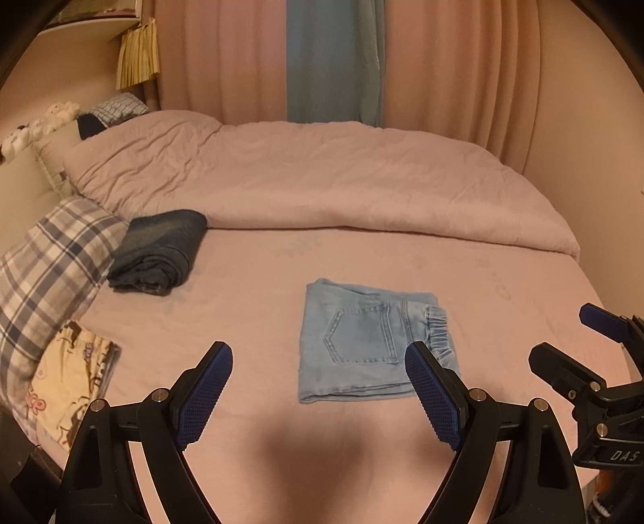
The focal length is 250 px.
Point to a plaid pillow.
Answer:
(52, 258)

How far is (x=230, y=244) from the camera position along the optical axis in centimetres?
52.0

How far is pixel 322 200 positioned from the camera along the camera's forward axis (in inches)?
20.88

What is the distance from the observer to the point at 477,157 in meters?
0.847

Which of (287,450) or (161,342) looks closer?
(287,450)

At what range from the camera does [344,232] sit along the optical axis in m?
0.553

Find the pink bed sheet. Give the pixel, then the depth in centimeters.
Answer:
(249, 290), 43.0 centimeters

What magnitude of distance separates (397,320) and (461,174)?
1.987 ft

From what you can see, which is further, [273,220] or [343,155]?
[343,155]

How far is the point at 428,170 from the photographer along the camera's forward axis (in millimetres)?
681

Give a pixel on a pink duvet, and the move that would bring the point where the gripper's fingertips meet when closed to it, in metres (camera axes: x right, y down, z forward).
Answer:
(322, 177), offset (-0.004, -0.285, 0.473)

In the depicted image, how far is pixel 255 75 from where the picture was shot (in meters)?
0.886

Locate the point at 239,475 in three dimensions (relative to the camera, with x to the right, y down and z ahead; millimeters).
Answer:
(-101, 238, 218)

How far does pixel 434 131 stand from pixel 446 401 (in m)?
1.316

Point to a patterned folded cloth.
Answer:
[69,378]

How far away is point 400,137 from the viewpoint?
0.895 m

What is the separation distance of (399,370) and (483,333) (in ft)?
0.599

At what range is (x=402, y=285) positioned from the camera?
1.459 ft

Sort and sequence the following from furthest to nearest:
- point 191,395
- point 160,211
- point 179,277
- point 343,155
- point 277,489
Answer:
1. point 343,155
2. point 160,211
3. point 179,277
4. point 277,489
5. point 191,395

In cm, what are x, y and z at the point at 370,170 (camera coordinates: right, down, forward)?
(12.9, -29.7, 65.5)

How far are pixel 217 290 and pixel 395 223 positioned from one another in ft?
1.304
